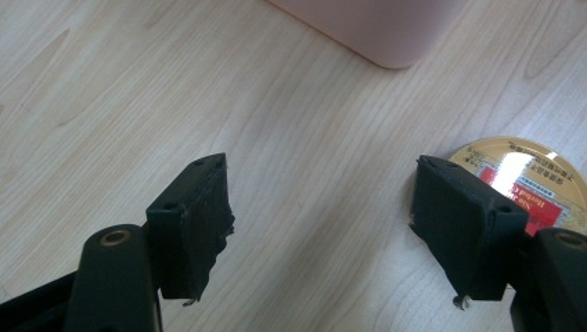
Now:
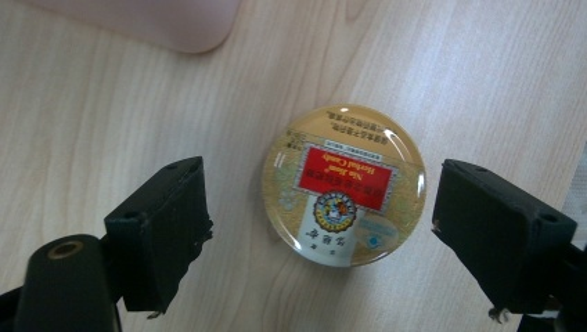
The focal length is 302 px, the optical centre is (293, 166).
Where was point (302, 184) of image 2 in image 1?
hidden
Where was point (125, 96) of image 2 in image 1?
[311, 84]
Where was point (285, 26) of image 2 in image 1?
[467, 68]
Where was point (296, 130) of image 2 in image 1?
[477, 149]
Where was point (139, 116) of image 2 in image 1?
[317, 104]
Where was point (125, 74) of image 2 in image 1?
[317, 68]
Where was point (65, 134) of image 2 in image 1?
[249, 101]
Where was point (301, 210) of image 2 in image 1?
hidden
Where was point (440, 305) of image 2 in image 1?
out of view
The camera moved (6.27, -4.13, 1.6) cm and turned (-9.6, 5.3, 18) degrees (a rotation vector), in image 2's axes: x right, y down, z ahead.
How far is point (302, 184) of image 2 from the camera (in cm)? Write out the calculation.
In image 1: hidden, so can't triangulate
Depth: about 12.9 cm
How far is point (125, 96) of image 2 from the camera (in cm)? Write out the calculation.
In image 1: (311, 84)
Lens distortion: small
Without the rotation = (311, 84) rotated by (9.6, -5.3, -18) degrees = (247, 30)
Shift in x = 247 - 125 = 122 px
Pixels from centre = 247 - 293 = -46 px
Depth = (focal length * move right - pixels from centre * move ahead) / shift = (302 * 6.27 - (-46) * 1.6) / 122 = (1893.54 - (-73.6)) / 122 = 1967.14 / 122 = 16.1 cm
